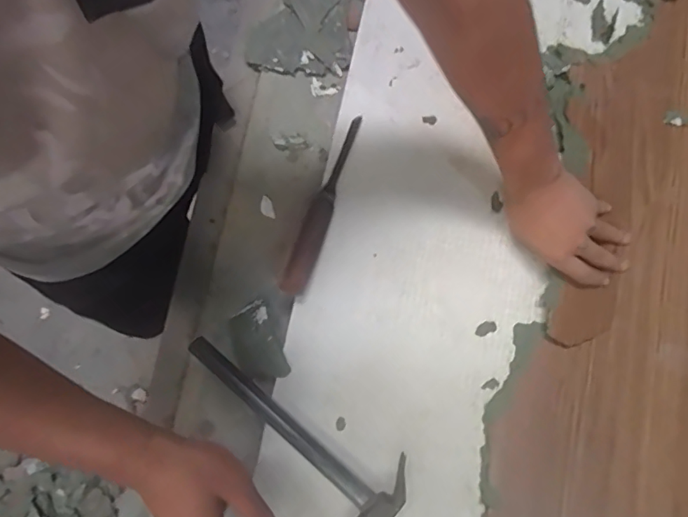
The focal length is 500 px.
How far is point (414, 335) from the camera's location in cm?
58.4

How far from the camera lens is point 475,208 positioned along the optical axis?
2.032ft

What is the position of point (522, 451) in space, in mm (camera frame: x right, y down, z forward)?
(201, 217, 551)

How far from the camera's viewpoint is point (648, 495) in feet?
1.773

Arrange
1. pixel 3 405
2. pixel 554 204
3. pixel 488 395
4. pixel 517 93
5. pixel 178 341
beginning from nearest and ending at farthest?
pixel 3 405 → pixel 517 93 → pixel 554 204 → pixel 488 395 → pixel 178 341

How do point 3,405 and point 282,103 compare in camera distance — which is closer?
point 3,405

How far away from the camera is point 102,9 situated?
295mm

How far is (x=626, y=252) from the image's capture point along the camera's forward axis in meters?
0.595

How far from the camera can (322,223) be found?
593 mm

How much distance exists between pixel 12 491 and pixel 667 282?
151.5 cm

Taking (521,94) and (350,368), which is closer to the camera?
(521,94)

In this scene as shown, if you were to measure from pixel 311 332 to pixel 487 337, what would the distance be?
0.208 m

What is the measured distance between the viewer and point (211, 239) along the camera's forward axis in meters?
0.681

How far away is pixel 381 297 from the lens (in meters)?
0.595

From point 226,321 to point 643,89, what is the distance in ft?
2.078

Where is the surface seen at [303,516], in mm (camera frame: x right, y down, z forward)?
(-44, 283, 546)

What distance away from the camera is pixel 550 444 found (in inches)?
21.74

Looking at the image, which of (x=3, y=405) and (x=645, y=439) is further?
(x=645, y=439)

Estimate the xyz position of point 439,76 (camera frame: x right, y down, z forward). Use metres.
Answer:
(0.125, -0.239, 0.662)

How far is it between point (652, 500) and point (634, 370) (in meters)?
0.142

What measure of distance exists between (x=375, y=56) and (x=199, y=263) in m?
0.362

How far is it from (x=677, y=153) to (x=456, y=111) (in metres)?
0.290

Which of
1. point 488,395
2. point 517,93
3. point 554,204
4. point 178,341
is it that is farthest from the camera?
point 178,341
